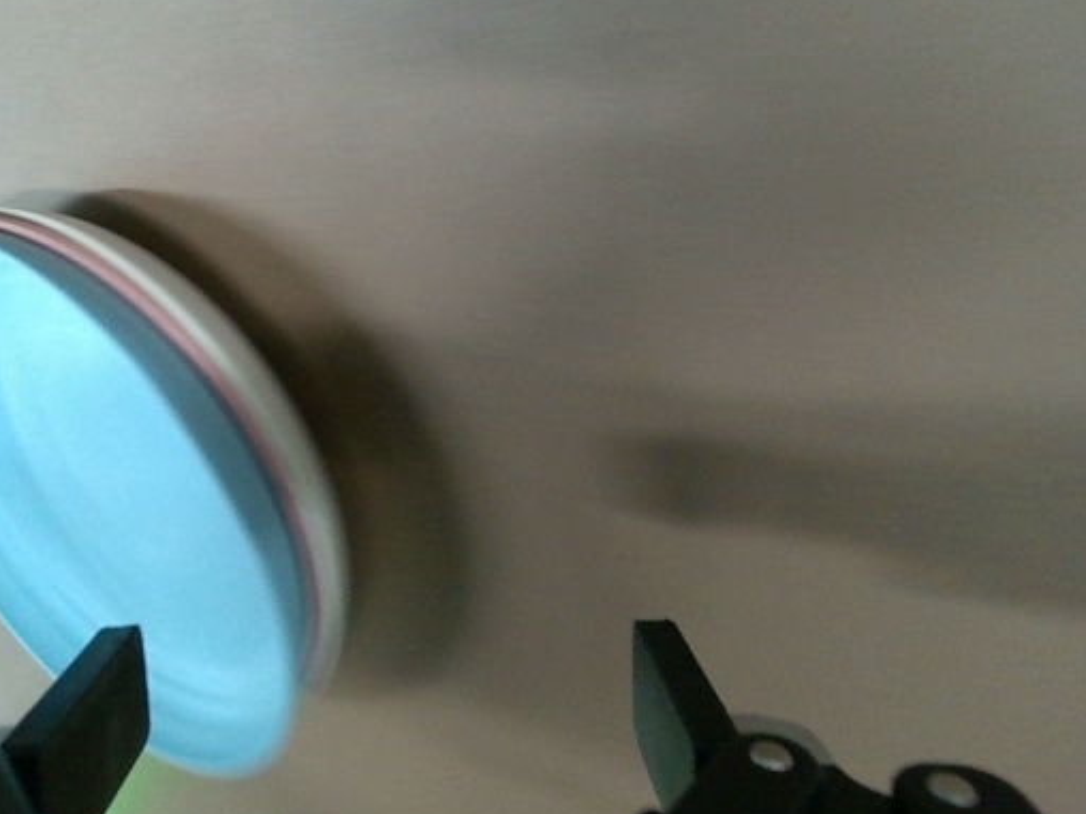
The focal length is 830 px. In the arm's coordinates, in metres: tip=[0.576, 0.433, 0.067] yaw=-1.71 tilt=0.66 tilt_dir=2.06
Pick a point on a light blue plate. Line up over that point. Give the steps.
Light blue plate: pixel (80, 466)
Going straight down, the gripper lands at: (549, 448)
Gap right in the picture ≈ -0.171 m
Gap up in the picture ≈ -0.053 m
Picture right, in the arm's axes = (cos(yaw), sin(yaw)) = (cos(-1.71), sin(-1.71)) = (-0.139, -0.990)
Picture up, in the arm's axes = (-sin(yaw), cos(yaw)) = (0.990, -0.139)
Move = gap right × picture right + gap up × picture up = -0.171 × (-0.139, -0.990) + (-0.053) × (0.990, -0.139) = (-0.029, 0.177) m
Goal = tip + move = (0.576, 0.433) + (-0.029, 0.177) = (0.547, 0.610) m
Length of the move = √((-0.029)² + 0.177²) = 0.179 m
Lined up before the move (within 0.02 m)? 0.179 ≥ 0.02, so no
